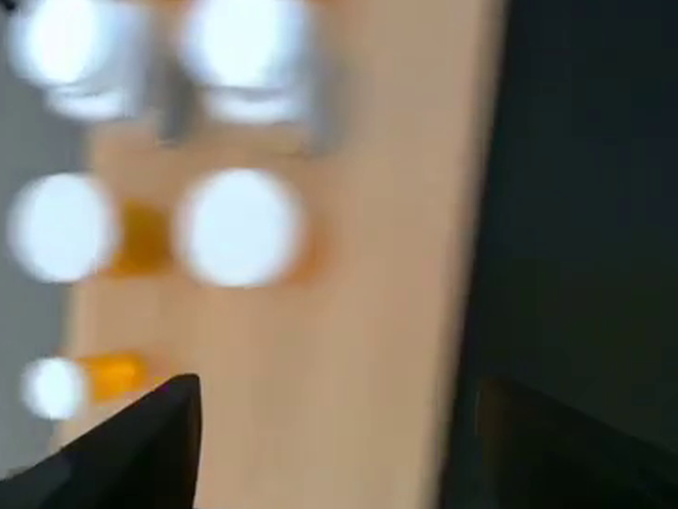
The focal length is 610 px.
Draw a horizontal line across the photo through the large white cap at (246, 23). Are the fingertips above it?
No
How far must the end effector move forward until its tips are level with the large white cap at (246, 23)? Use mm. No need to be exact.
135 millimetres
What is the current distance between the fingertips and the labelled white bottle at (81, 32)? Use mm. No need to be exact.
190 millimetres
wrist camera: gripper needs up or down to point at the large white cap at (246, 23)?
Up
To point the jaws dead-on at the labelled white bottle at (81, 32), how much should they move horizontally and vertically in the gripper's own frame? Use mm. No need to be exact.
86 millimetres to the left, 73 millimetres up
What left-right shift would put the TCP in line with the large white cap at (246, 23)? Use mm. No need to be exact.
22 millimetres to the left
